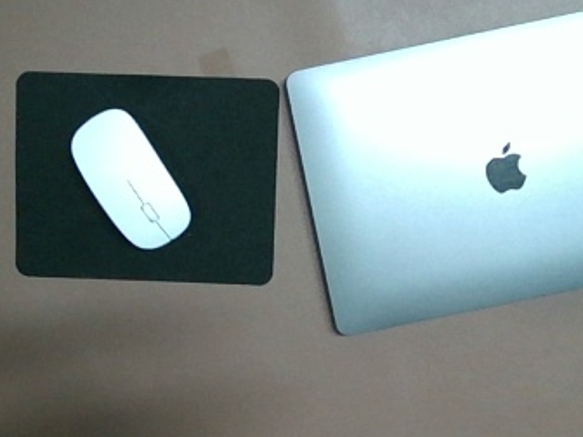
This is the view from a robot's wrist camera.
<question>How far apart, point to point, are pixel (478, 224) and pixel (191, 104) in cm? Number only.</question>
<answer>24.2</answer>
<question>Is it more than 80 centimeters from the camera to pixel (191, 101)? Write 1 for yes and 0 for no.</question>
<answer>0</answer>
<question>Give me the depth of pixel (148, 328). Answer in cm. Number only.</question>
<answer>54.0</answer>
<question>distance pixel (479, 169) and pixel (148, 328)
Answer in cm. Number only.</question>
<answer>29.1</answer>
<question>What's the distance to pixel (191, 104) from the camera position in cm? Number only.</question>
<answer>52.6</answer>
